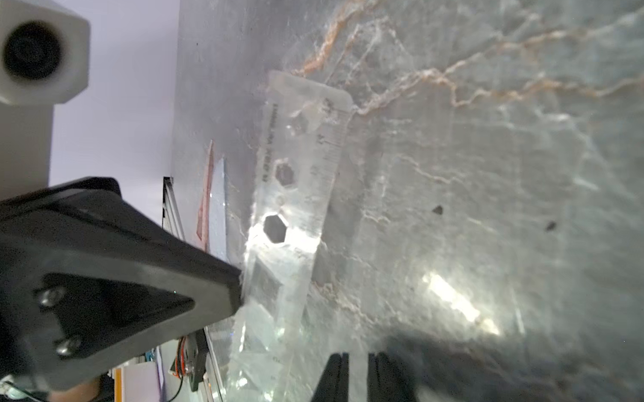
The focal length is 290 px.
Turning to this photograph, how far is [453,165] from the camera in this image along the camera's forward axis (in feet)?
0.242

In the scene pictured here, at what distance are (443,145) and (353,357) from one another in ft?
0.262

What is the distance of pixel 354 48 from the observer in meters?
0.110

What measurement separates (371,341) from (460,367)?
0.114ft

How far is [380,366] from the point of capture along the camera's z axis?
82 millimetres

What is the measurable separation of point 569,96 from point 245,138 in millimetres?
190

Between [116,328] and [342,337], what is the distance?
9.0 centimetres

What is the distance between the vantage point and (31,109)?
12.2 cm

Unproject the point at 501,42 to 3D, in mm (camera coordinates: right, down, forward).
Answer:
(42, -35, 64)

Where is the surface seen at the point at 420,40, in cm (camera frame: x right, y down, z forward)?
(3.0, -4.4, 8.4)

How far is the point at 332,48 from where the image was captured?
122mm

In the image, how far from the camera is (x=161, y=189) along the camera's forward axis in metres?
0.625

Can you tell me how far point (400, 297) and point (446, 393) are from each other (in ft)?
0.087

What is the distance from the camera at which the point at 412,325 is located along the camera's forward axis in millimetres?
84

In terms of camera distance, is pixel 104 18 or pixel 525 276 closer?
pixel 525 276

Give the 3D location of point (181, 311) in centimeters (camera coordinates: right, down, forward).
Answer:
(-5.4, 4.1, 12.0)

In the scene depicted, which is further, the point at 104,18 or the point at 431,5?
the point at 104,18

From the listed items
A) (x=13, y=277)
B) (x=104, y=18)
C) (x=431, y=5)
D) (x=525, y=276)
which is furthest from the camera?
(x=104, y=18)

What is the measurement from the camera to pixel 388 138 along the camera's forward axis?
9.4 cm

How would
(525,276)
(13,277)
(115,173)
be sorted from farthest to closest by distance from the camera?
(115,173) > (13,277) > (525,276)

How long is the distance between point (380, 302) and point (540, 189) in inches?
2.30

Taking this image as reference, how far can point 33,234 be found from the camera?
0.351ft

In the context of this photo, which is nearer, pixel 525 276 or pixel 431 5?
pixel 525 276
